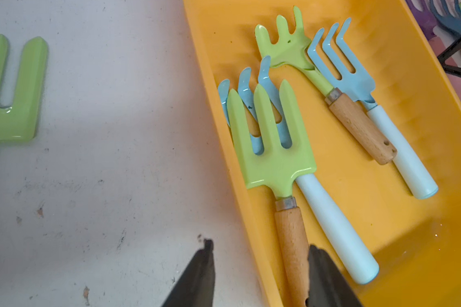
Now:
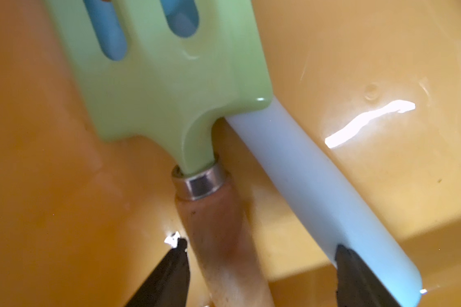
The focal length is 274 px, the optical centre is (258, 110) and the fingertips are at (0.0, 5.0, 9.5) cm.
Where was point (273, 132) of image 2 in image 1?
[313, 185]
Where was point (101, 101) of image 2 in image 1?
[253, 169]
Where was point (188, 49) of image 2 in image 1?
[289, 151]
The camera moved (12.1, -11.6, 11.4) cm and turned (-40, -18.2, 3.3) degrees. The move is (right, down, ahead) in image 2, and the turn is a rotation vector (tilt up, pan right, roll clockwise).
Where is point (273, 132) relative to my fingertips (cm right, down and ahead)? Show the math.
Match in image 1: (313, 185)
Lens distortion: small
With the camera's turn undone = (313, 185) rotated by (40, 18.2, -3.3) degrees = (424, -29)
Parallax in y = -29 − 132 = -161 px
Pixels from centre = -29 − 110 = -139 px
Depth = (focal length × move down − pixels from centre × move ahead) ÷ parallax = (274 × (-11.6) − (-139) × 11.4) ÷ (-161) = (-3178.4 − (-1584.6)) ÷ (-161) = -1593.8 ÷ (-161) = 9.9 cm
Right of the camera = (x − centre x) × depth ÷ focal length = (273 − 258) × 9.9 ÷ 274 = 0.5 cm
Down from the camera = (y − centre y) × depth ÷ focal length = (132 − 110) × 9.9 ÷ 274 = 0.8 cm
From the fingertips = (right, down, depth) − fingertips = (0.5, 0.8, 9.9) − (0.0, 5.0, 9.5) = (0.5, -4.2, 0.4) cm
Between the fingers? no
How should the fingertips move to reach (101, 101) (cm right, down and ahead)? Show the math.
Match in image 1: (253, 169)
Lens distortion: small
With the camera's turn undone = (253, 169) rotated by (40, 18.2, -3.3) degrees = (349, -42)
Parallax in x = 349 − 101 = 248 px
Pixels from centre = 349 − 258 = 91 px
Depth = (focal length × move right − pixels from centre × move ahead) ÷ parallax = (274 × 12.1 − 91 × 11.4) ÷ 248 = (3315.4 − 1037.4) ÷ 248 = 2278 ÷ 248 = 9.2 cm
Right of the camera = (x − centre x) × depth ÷ focal length = (101 − 258) × 9.2 ÷ 274 = -5.3 cm
Down from the camera = (y − centre y) × depth ÷ focal length = (101 − 110) × 9.2 ÷ 274 = -0.3 cm
From the fingertips = (right, down, depth) − fingertips = (-5.3, -0.3, 9.2) − (0.0, 5.0, 9.5) = (-5.3, -5.3, -0.3) cm
Between the fingers? no
